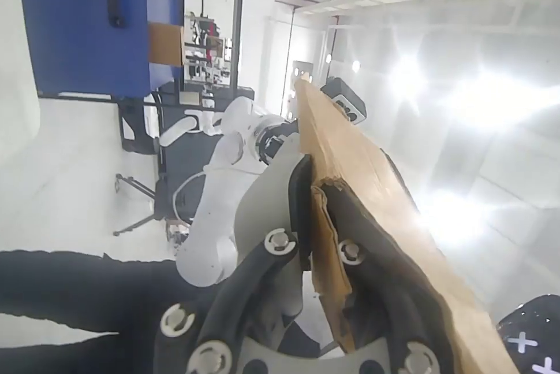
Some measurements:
### Camera-to-cardboard at (164,39) range? [mm] A rough figure will do.
579 millimeters.

### Could you tell me the width of the cardboard at (164,39)? [mm] A rough figure will do.
70 millimeters.

